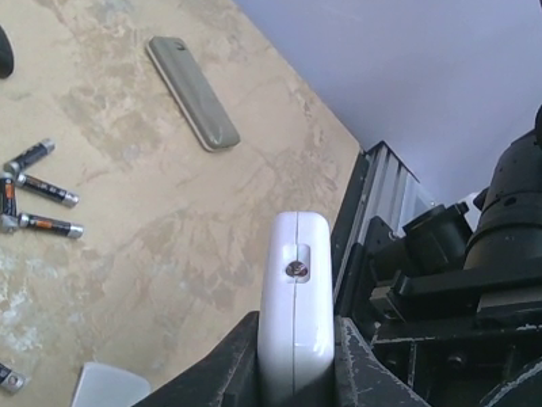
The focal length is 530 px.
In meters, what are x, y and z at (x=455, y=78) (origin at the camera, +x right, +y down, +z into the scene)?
(0.271, -0.184, 0.761)

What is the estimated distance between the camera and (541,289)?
0.174 metres

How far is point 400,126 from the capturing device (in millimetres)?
832

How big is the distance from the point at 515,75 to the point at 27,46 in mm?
613

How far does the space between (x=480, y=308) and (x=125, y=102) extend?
0.407 m

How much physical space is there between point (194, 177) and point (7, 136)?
6.55 inches

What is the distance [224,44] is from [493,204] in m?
0.513

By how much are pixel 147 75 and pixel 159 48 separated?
3.5 centimetres

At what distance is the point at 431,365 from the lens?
0.202m

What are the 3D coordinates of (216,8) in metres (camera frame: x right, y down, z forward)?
(-0.070, -0.253, 0.716)

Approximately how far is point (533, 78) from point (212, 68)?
450mm

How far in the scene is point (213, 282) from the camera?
0.469 metres

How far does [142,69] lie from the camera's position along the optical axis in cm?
55.0

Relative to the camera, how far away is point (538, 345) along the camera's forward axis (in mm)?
168

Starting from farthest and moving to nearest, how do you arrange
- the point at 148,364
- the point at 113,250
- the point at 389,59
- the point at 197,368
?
the point at 389,59 → the point at 113,250 → the point at 148,364 → the point at 197,368

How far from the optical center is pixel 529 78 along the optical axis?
728 mm

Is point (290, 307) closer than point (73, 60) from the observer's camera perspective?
Yes

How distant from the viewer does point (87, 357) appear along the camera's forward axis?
1.179ft

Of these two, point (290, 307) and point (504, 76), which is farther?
point (504, 76)

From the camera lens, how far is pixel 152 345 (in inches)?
15.59

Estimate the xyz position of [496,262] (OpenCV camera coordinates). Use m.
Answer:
(0.092, 0.024, 0.206)

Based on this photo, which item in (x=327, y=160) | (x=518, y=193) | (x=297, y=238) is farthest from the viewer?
(x=327, y=160)

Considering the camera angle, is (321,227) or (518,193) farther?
(518,193)
